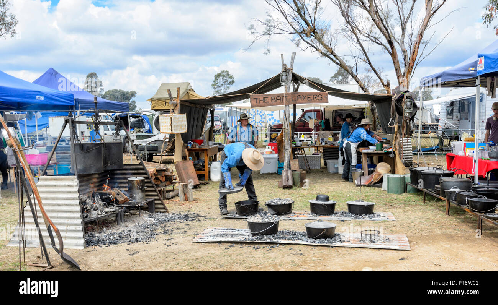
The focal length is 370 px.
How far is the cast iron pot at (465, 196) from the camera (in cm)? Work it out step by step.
Edge pixels: (456, 198), (479, 196)
Actual size ≈ 36.2 cm
Size in pixels = √((479 − 456)² + (198 − 196)²) = 23 px
Distance = focal length × actual size ÷ size in pixels = 370 × 36.2 ÷ 23 = 582.3 cm
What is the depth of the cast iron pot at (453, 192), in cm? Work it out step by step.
Edge pixels: (444, 190), (465, 190)
Actual size ≈ 35.7 cm
Size in pixels = 465 − 444 = 21 px
Distance = focal length × actual size ÷ size in pixels = 370 × 35.7 ÷ 21 = 629.0 cm
